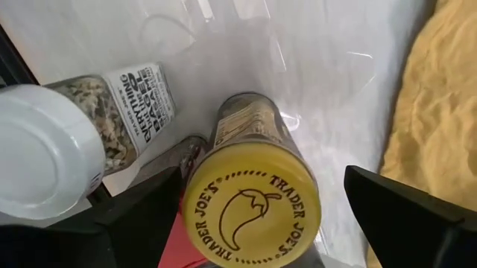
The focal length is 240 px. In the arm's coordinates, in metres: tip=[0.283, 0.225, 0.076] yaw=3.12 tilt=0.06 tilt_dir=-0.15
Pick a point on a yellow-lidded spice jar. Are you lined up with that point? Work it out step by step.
Yellow-lidded spice jar: at (252, 201)
Going straight down, the gripper lands at: (266, 176)
Offset right in the picture ≈ -0.006 m
Offset up in the picture ≈ 0.006 m (measured parallel to the ground, though from here the point appears below the landing spot)
Picture right, in the arm's axes = (cos(yaw), sin(yaw)) = (cos(3.12), sin(3.12)) = (-1.000, 0.022)
Picture up, in the arm's axes = (-sin(yaw), cos(yaw)) = (-0.022, -1.000)
Move = offset right × picture right + offset up × picture up = -0.006 × (-1.000, 0.022) + 0.006 × (-0.022, -1.000) = (0.006, -0.006) m
New position = tip + move = (0.283, 0.225) + (0.006, -0.006) = (0.289, 0.219) m
Distance to move = √(0.006² + (-0.006)²) = 0.008 m
Lined up (within 0.02 m)? 0.008 < 0.02, so yes
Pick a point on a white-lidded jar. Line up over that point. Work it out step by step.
White-lidded jar: at (45, 149)
Going straight down, the gripper lands at: (266, 176)
Offset right in the picture ≈ -0.072 m
Offset up in the picture ≈ 0.024 m
Picture right, in the arm's axes = (cos(yaw), sin(yaw)) = (cos(3.12), sin(3.12)) = (-1.000, 0.022)
Picture up, in the arm's axes = (-sin(yaw), cos(yaw)) = (-0.022, -1.000)
Move = offset right × picture right + offset up × picture up = -0.072 × (-1.000, 0.022) + 0.024 × (-0.022, -1.000) = (0.071, -0.026) m
New position = tip + move = (0.283, 0.225) + (0.071, -0.026) = (0.354, 0.199) m
Distance to move = √(0.071² + (-0.026)²) = 0.076 m
Already lined up (within 0.02 m)? 0.076 ≥ 0.02, so no
